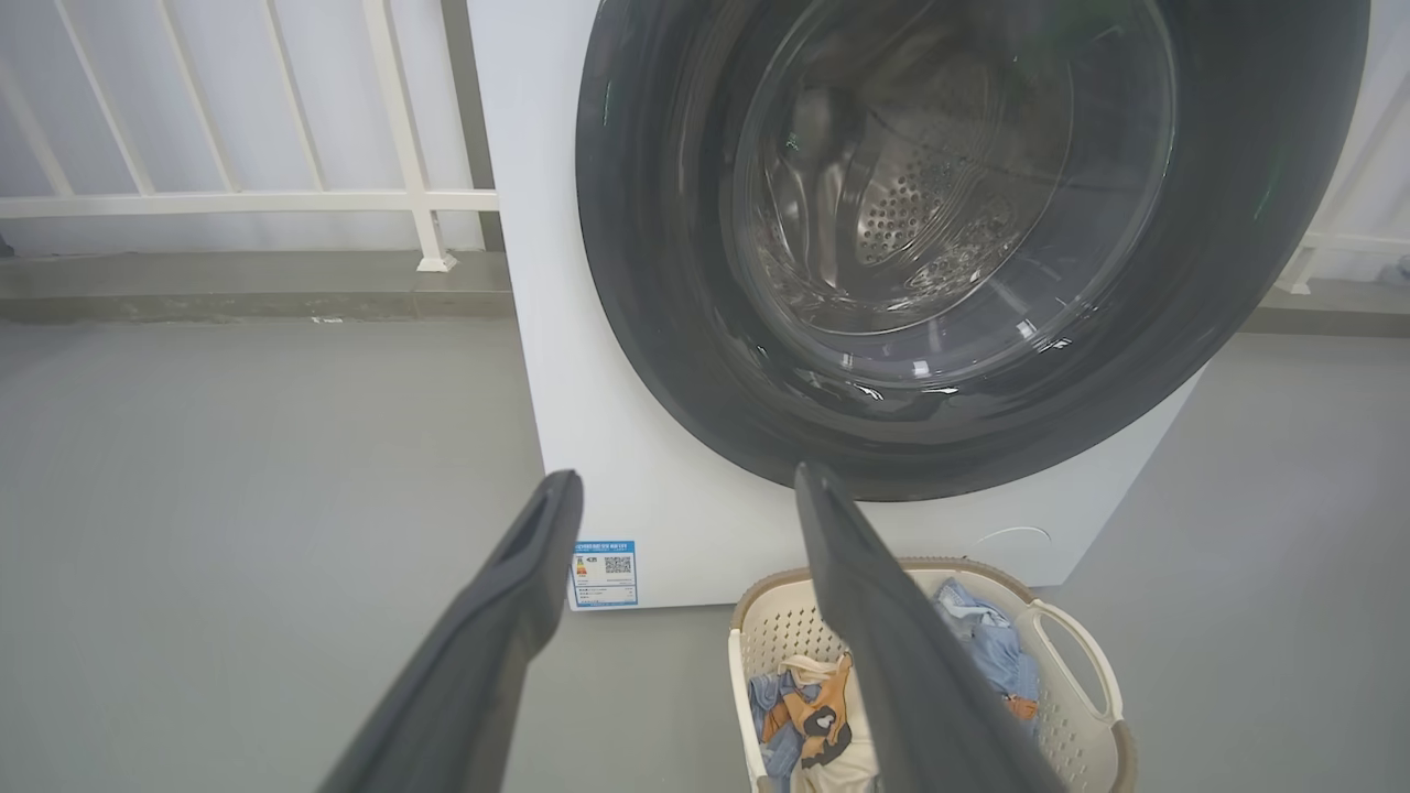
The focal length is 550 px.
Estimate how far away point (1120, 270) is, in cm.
36.3
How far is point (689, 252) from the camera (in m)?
0.32
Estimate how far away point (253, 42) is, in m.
0.67
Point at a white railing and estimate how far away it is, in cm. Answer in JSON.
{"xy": [407, 198], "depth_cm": 79.5}
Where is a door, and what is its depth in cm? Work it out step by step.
Position in the image: (660, 332)
Edges: (585, 251), (1290, 251)
Span in the image = 1290 - 585 = 705 px
True span ≈ 41.3 cm
Depth = focal length · true span / span in the image = 550 · 41.3 / 705 = 32.2 cm
